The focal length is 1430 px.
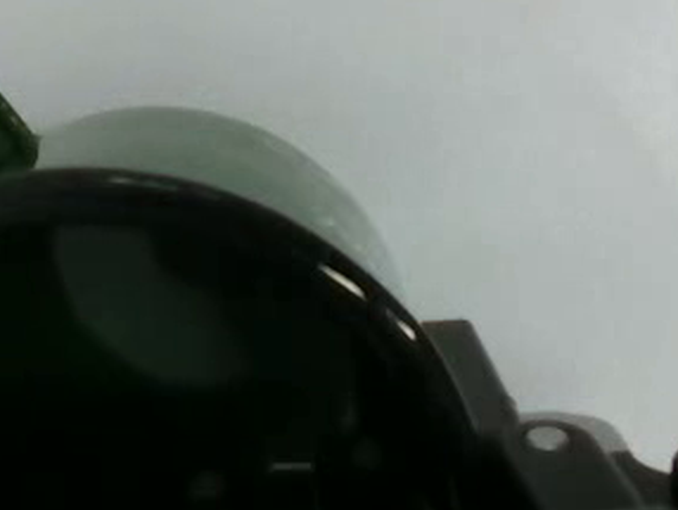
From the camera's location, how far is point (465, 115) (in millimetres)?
254

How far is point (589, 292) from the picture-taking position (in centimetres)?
25.6

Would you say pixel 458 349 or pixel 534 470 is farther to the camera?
pixel 458 349

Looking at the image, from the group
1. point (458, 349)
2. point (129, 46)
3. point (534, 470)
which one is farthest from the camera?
point (129, 46)

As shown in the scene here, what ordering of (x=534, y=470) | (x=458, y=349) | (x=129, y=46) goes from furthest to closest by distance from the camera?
(x=129, y=46) > (x=458, y=349) > (x=534, y=470)

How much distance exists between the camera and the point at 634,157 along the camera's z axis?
25.5cm

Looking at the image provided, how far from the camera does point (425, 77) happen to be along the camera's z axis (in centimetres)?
25.3

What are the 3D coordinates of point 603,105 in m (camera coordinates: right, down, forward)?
(0.045, -0.026, 0.254)

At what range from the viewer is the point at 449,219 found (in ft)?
0.835

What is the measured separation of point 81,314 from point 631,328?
9.5 centimetres

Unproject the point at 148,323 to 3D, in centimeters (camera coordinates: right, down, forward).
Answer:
(-3.1, 1.1, 23.2)

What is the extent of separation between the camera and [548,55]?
25.3 cm

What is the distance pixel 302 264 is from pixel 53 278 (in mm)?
86

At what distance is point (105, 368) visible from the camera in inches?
9.18

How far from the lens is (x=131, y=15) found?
251 millimetres

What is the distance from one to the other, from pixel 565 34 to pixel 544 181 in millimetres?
26

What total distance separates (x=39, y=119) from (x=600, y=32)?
0.099 meters

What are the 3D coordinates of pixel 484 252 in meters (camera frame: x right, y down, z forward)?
(0.025, 0.000, 0.255)

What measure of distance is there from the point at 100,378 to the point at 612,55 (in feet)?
0.340

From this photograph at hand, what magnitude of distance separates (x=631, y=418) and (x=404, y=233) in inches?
1.99

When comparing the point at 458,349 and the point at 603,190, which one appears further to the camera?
the point at 603,190

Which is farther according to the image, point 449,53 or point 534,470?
point 449,53

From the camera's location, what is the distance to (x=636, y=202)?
255 mm
